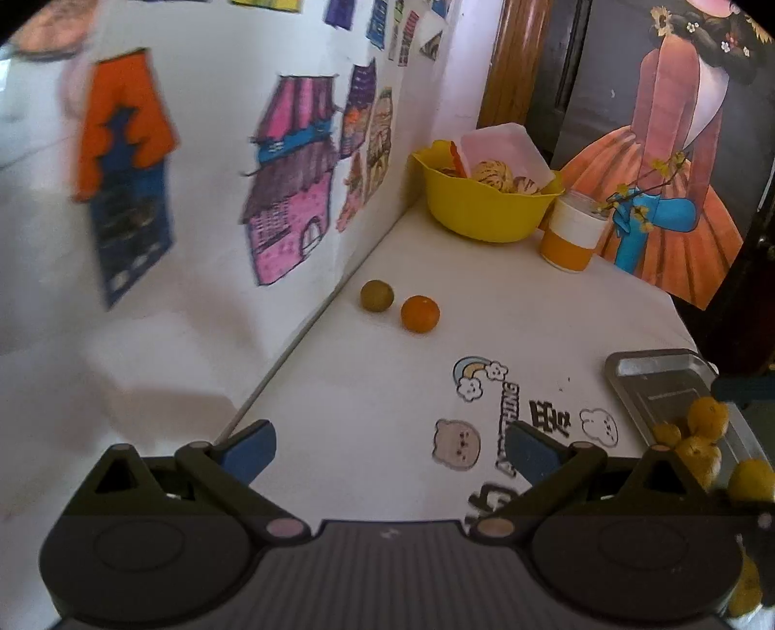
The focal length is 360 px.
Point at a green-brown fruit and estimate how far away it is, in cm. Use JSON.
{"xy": [377, 294], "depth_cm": 30.7}
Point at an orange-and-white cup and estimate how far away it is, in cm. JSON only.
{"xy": [572, 233], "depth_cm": 43.3}
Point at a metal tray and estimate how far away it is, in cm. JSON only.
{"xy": [654, 378], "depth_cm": 31.3}
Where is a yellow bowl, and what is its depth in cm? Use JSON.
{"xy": [485, 204], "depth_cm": 40.3}
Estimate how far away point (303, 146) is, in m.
0.163
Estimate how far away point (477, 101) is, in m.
0.485
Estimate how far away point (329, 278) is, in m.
0.252
